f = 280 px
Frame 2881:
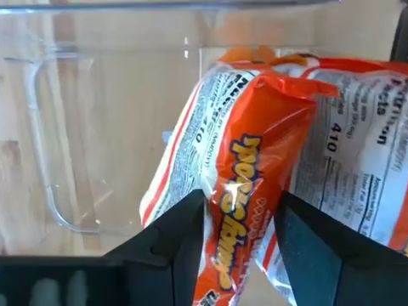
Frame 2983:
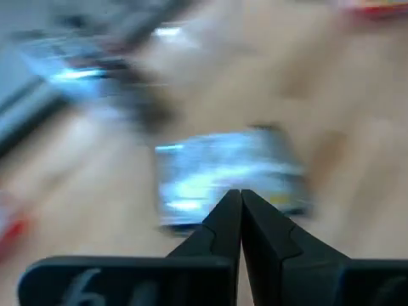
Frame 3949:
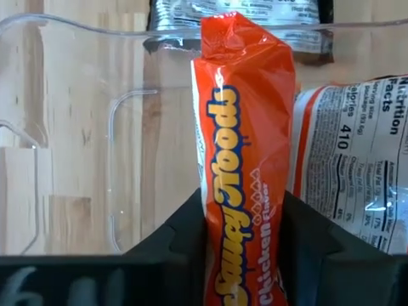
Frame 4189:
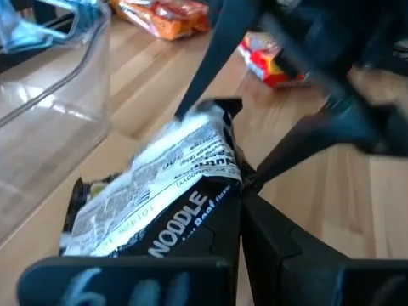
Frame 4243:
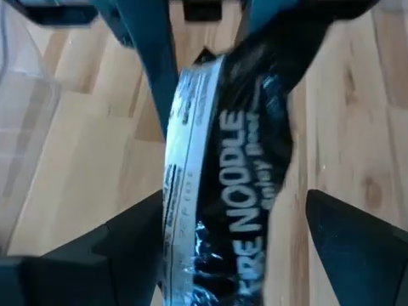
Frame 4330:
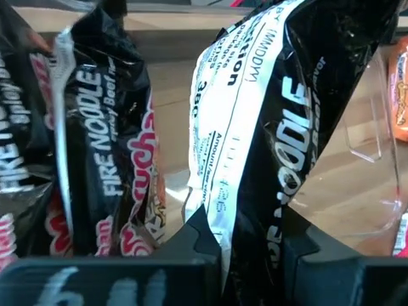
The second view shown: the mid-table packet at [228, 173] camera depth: 28.5 centimetres
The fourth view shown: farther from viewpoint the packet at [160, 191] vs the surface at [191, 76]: the surface at [191, 76]
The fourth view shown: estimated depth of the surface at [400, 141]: 15.1 centimetres
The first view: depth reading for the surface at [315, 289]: 7.1 centimetres
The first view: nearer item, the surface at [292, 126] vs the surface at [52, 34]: the surface at [292, 126]
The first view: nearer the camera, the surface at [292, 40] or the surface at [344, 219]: the surface at [344, 219]
